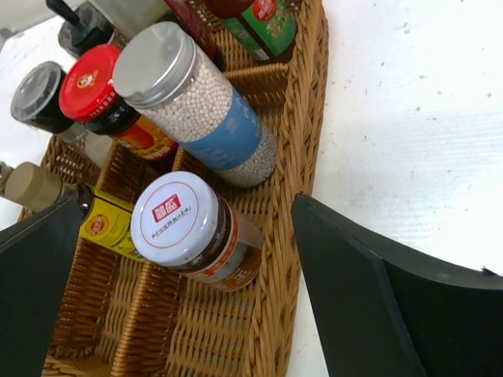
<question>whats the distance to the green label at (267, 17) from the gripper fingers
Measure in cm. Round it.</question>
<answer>~23cm</answer>
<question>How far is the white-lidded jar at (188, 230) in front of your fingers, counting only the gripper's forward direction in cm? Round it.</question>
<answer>~3cm</answer>
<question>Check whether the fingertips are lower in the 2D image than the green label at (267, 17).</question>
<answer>yes</answer>
